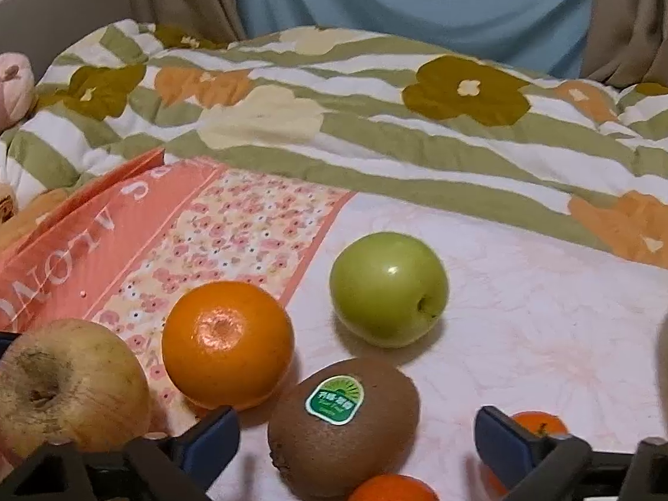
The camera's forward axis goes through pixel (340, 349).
Q1. Determine the vector, in meters, from the camera's origin to the brown kiwi, with components along x right, y down, z forward.
A1. (-0.012, 0.053, 0.149)

Q2. The camera defines the axes x right, y down, z forward. What's the position of the green apple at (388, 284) relative to it in meters?
A2. (0.015, -0.010, 0.192)

